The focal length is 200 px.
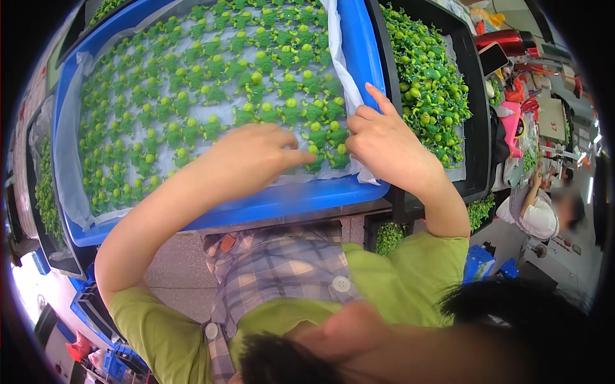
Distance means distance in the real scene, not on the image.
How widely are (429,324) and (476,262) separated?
6.697 feet

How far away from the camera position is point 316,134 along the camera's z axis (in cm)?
28.3

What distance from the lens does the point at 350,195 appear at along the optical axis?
0.25 metres

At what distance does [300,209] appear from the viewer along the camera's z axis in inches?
9.22

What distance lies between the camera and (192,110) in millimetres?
245

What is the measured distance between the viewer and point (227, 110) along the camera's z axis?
259 mm

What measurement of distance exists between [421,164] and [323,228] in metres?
0.29

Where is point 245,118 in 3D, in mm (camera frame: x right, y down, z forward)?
(-87, -117, 253)

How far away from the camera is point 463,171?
37.7cm

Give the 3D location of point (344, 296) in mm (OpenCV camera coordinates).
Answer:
(46, 118, 220)

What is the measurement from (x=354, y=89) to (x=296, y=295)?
265 millimetres

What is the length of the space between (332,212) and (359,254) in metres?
0.09

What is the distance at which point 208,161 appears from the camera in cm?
16.0

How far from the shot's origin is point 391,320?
19.1 centimetres

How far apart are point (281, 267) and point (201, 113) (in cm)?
25.9

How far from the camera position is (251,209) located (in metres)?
0.23

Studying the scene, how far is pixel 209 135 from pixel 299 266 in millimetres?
224

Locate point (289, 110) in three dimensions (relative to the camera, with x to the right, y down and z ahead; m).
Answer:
(-0.025, -0.131, 0.262)
